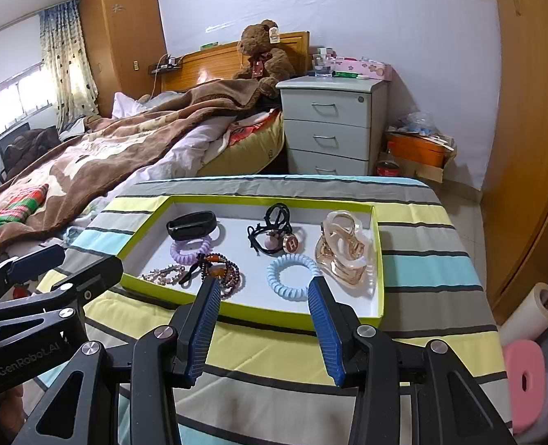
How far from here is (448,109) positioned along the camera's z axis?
3.172 ft

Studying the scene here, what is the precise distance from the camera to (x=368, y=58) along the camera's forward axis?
1.060m

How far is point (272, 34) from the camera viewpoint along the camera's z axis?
98.3cm

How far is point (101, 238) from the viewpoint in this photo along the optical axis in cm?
33.5

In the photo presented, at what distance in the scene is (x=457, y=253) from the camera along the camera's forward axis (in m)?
0.243

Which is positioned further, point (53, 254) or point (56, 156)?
point (56, 156)

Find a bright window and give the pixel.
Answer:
(6, 109)

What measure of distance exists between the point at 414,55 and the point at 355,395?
1390 mm

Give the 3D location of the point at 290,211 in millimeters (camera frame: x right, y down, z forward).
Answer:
(20, -14, 312)

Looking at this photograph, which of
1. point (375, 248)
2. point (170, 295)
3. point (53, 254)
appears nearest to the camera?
point (53, 254)

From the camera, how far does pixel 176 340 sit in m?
0.074

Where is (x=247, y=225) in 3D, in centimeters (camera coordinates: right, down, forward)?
(-3.4, 0.4, 32.0)

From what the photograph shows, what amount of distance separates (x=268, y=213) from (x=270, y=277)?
0.091 meters

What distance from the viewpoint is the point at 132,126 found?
1.173 m

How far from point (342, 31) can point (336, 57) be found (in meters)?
0.178

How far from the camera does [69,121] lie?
1.814 m

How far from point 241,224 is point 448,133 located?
50.52 inches

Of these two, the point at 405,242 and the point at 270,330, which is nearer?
the point at 270,330
